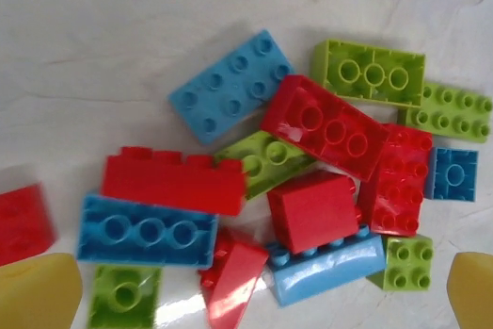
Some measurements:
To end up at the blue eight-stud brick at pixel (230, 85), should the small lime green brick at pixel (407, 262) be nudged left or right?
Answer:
Left.
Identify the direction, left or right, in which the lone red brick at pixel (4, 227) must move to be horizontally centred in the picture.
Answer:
Right.
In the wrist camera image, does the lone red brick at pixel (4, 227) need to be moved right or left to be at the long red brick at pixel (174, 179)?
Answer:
Right.
